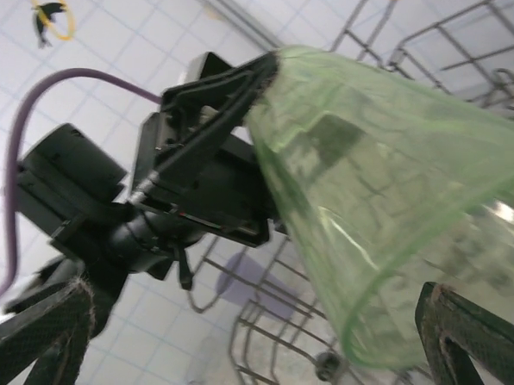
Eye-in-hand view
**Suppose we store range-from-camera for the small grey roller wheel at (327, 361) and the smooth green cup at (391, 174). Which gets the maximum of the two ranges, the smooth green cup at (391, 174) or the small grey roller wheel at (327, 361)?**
the small grey roller wheel

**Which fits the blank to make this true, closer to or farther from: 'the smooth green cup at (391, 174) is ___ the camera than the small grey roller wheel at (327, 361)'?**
closer to

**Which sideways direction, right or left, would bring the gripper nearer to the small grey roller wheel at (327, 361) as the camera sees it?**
right

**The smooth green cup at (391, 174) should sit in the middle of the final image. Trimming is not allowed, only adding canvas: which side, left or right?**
right

